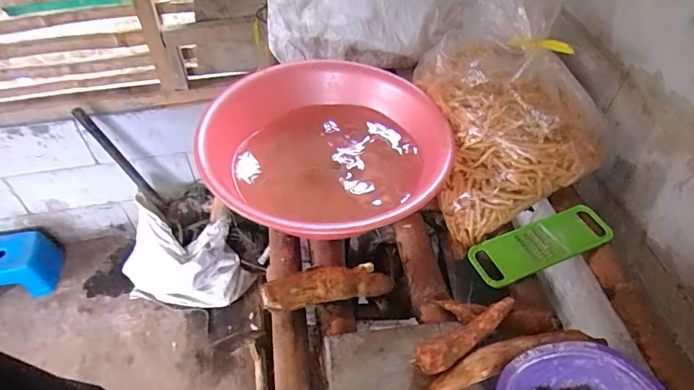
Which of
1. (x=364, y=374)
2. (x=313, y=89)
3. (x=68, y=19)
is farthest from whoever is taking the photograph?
(x=68, y=19)

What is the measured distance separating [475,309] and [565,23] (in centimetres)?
65.0

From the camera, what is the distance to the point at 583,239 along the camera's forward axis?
78.2cm

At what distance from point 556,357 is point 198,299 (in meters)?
1.295

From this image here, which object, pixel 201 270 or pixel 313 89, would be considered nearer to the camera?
pixel 313 89

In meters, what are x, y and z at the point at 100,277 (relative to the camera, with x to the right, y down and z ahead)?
(-0.923, 0.309, 1.710)

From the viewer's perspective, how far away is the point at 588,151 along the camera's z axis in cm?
79.0

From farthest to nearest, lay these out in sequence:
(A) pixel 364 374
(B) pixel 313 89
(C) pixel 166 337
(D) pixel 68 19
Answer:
(C) pixel 166 337 → (D) pixel 68 19 → (B) pixel 313 89 → (A) pixel 364 374

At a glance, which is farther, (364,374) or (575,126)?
(575,126)

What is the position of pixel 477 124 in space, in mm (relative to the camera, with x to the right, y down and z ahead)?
(215, -115, 752)

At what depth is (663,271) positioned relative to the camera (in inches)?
31.42

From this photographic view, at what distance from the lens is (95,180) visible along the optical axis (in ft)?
5.282

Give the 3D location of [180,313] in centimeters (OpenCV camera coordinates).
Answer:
(-59.0, 42.0, 162.4)

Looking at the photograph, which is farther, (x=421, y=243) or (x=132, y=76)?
(x=132, y=76)

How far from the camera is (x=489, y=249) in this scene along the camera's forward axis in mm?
739

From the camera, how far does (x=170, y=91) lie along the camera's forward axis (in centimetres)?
143.4

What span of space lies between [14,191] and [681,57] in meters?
1.881

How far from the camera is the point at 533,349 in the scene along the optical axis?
59.2 cm

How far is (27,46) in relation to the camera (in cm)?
141.3

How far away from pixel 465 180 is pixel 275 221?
332 mm

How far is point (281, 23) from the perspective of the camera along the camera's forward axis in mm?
1029

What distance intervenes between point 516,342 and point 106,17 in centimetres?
137.3

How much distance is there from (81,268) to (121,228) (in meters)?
0.214
